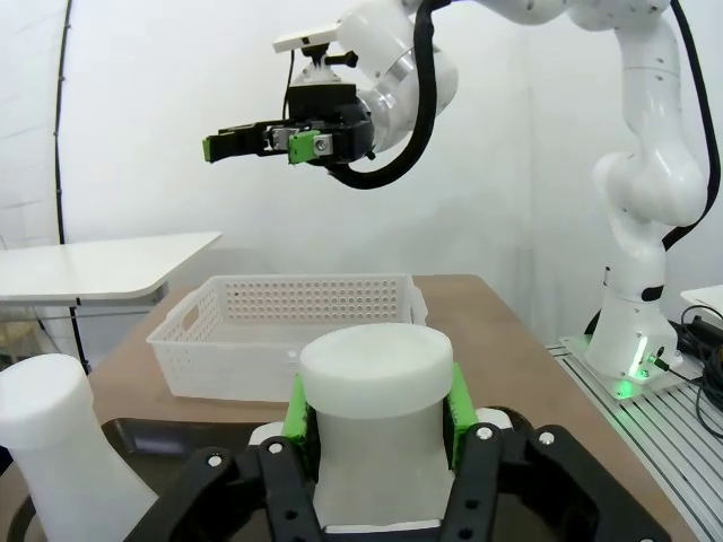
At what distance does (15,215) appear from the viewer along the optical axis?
58.69 inches

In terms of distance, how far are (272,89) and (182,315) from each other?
1128 mm

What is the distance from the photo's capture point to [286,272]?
149.6 centimetres

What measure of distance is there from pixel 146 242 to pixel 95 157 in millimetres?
542

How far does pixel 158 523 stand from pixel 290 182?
141.5 centimetres

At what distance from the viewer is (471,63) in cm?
130.8

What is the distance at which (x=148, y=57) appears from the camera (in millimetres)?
1273

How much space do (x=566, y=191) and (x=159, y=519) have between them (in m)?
1.623

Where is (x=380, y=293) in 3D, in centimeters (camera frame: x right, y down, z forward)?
(2.6, 2.3, 56.5)

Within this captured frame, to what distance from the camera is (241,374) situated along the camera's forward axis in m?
0.376

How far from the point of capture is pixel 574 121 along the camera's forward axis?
4.452 ft

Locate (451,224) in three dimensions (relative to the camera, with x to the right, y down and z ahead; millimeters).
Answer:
(330, -191, 1468)

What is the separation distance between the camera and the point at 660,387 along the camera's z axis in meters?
0.581

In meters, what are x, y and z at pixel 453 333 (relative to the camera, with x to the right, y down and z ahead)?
(0.123, 0.076, 0.534)

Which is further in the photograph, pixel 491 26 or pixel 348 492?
pixel 491 26

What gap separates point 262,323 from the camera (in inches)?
22.60

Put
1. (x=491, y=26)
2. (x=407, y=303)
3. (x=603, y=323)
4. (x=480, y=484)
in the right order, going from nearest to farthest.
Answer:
(x=480, y=484), (x=407, y=303), (x=603, y=323), (x=491, y=26)

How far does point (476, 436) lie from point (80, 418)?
0.442 feet

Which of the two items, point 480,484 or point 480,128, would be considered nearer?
point 480,484

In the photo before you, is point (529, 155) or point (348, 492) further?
point (529, 155)

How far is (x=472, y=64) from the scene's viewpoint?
1.309 m

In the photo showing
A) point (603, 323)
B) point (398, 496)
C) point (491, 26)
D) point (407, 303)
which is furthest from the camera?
point (491, 26)

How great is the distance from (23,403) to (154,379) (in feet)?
1.160
